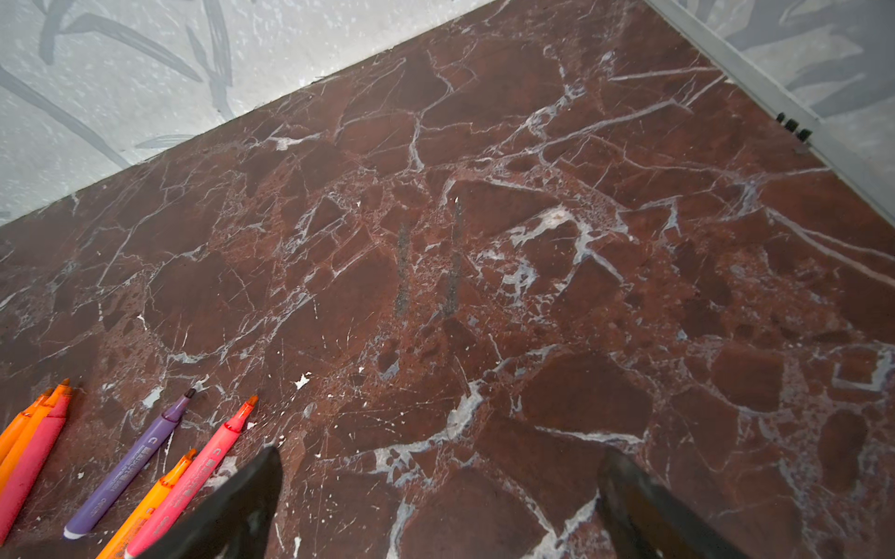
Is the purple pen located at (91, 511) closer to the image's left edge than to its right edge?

yes

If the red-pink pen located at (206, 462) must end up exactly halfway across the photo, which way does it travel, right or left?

right

